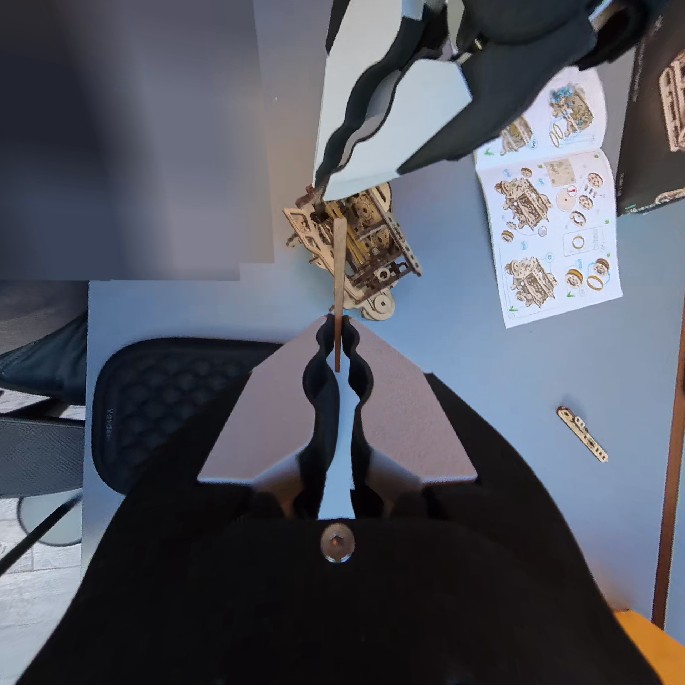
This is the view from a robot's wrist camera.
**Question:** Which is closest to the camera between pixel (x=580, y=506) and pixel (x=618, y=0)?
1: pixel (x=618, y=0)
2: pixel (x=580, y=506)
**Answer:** 1

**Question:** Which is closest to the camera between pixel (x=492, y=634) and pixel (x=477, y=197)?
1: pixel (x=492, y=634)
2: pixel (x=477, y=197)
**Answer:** 1

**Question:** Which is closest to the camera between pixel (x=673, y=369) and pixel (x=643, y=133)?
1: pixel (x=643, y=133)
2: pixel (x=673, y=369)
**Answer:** 1

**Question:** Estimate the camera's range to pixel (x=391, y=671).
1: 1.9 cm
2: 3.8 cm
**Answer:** 2

